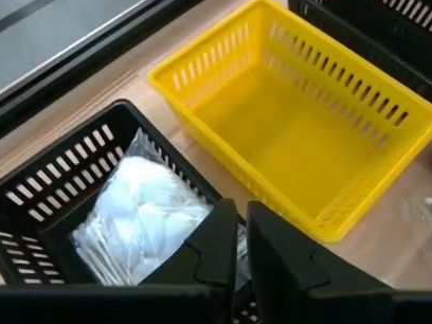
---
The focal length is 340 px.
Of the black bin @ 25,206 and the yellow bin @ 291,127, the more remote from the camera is the yellow bin.
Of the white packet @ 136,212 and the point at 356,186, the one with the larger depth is the point at 356,186.
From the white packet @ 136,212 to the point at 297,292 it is 6in.
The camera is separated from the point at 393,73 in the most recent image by 9in.
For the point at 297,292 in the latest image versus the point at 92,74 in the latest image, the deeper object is the point at 92,74 in the latest image.
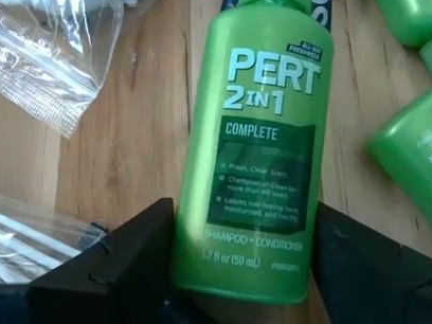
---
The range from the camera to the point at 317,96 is 4in.
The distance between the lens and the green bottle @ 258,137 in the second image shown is 3in.
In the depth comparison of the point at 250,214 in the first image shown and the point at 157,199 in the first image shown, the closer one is the point at 250,214 in the first image shown.
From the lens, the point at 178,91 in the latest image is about 4in away.
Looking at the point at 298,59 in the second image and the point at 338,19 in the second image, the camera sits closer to the point at 298,59 in the second image.
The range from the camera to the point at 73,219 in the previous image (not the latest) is 9in.
